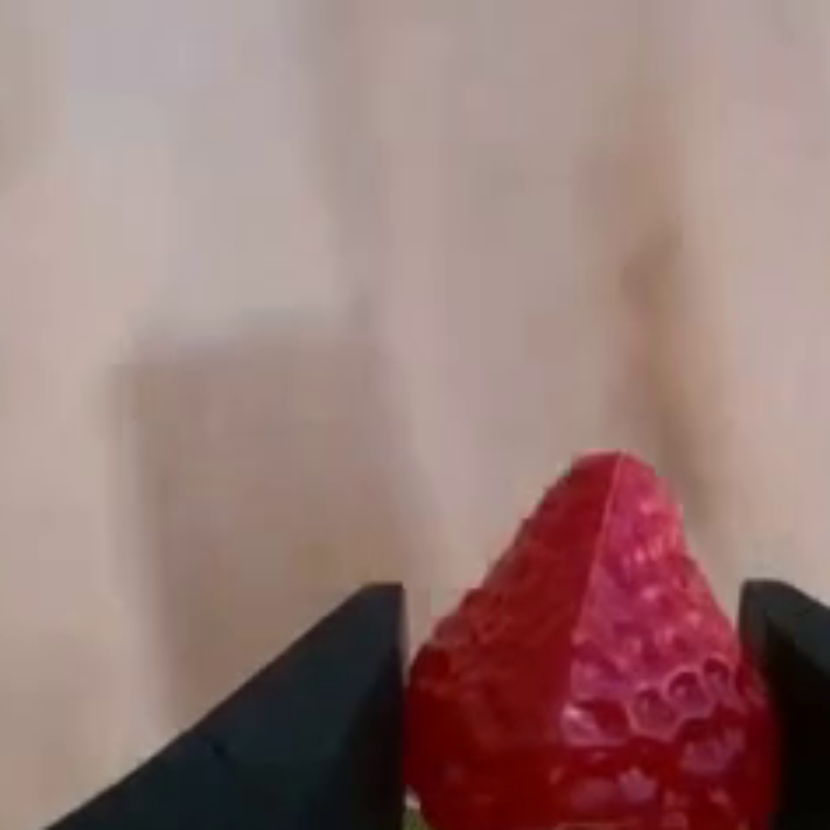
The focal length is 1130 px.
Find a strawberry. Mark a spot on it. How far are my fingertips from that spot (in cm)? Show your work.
Where the fingertips would meet: pixel (574, 634), depth ≈ 10.9 cm
Strawberry: pixel (586, 698), depth ≈ 8.5 cm
Ahead = object depth − fingertip depth = 8.5 − 10.9 = -2.4 cm
Right of the fingertips ≈ -0.1 cm
Down from the fingertips ≈ 0.1 cm
Total distance = √(ahead² + right² + down²) = √((-2.4)² + (-0.1)² + 0.1²) = 2.4 cm
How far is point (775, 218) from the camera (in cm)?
18.6
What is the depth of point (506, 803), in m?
0.09
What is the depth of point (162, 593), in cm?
17.0
